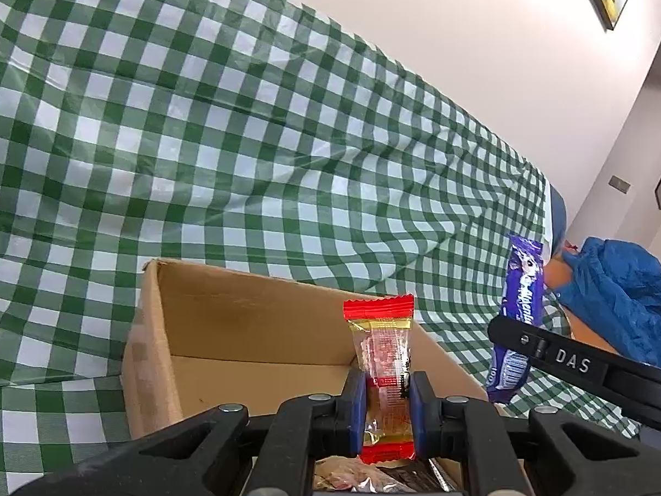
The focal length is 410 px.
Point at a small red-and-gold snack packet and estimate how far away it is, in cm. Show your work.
Position in the image: (385, 354)
Edges: (377, 299), (396, 459)
Apparent span = sqrt((396 - 377)^2 + (459 - 299)^2) = 161 px
Physical span ≈ 6.3 cm
Distance = focal length * physical span / apparent span = 410 * 6.3 / 161 = 16.0 cm
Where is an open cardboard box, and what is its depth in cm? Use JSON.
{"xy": [202, 311], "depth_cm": 33.5}
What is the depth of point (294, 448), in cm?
7.4
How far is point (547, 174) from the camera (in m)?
1.531
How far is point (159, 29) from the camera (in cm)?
39.1
